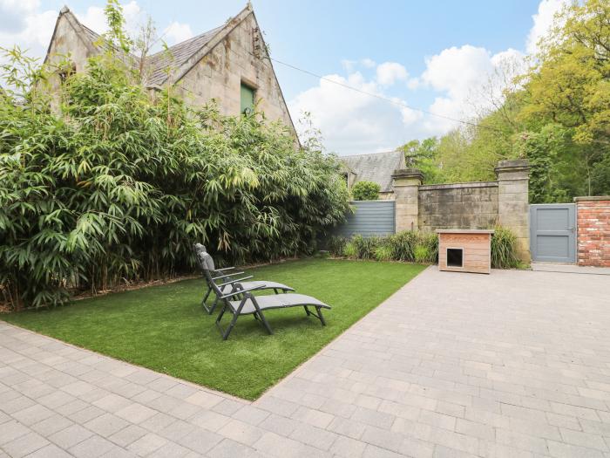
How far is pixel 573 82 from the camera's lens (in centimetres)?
1451

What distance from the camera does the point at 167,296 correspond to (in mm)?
4949

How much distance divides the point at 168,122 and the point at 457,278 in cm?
615

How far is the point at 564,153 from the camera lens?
17.6 meters

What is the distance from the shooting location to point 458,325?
142 inches

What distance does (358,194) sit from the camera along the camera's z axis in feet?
63.6

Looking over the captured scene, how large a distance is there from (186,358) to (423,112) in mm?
17212

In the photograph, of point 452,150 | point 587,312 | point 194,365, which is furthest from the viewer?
point 452,150

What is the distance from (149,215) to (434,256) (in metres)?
6.80

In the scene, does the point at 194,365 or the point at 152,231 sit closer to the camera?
the point at 194,365

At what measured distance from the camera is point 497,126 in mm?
18891

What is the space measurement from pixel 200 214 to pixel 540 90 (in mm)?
17234

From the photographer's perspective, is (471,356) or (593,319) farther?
(593,319)

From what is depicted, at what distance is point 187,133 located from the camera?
555 centimetres

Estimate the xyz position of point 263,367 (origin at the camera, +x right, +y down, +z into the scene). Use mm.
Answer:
(-321, 1074, 2494)

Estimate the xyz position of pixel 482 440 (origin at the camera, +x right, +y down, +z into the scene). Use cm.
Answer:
(93, 111, 169)

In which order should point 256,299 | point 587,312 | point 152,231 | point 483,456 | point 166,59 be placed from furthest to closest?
point 166,59, point 152,231, point 587,312, point 256,299, point 483,456

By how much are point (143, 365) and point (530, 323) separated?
402cm

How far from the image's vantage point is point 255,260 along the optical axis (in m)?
8.57

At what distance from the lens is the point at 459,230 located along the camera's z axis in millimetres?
7266

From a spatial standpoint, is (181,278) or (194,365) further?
(181,278)

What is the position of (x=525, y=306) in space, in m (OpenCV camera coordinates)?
(3.01, 1.06, 4.38)

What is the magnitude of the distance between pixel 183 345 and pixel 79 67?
9.45 m
